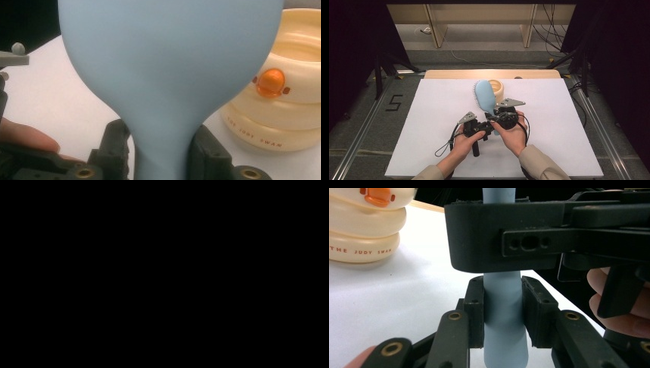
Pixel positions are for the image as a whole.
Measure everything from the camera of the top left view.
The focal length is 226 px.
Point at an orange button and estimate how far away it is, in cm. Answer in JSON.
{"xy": [271, 84], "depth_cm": 16.0}
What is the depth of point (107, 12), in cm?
6.9
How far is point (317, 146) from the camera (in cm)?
21.7
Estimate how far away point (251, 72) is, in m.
0.077
